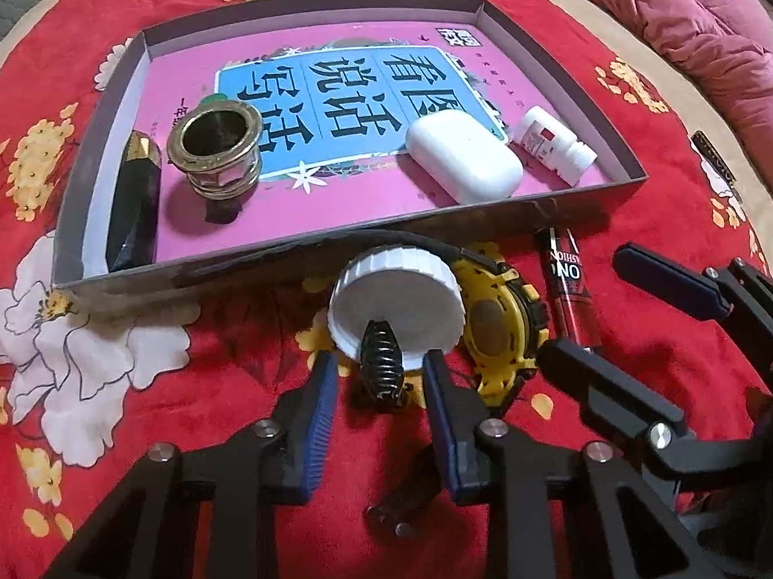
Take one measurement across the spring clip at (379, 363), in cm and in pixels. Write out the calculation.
Real size ≈ 1.6 cm
Opposite edges: (359, 364), (402, 362)
Size in pixels = √((402 - 359)² + (364 - 362)²) = 43 px
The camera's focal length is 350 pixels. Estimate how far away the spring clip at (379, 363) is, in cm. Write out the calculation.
Depth = focal length × real size / size in pixels = 350 × 1.6 / 43 = 13.0 cm
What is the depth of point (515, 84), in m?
0.226
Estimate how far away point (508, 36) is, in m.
0.238
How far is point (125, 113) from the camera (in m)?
0.168
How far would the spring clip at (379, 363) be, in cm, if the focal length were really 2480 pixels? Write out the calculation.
Depth = focal length × real size / size in pixels = 2480 × 1.6 / 43 = 92.3 cm
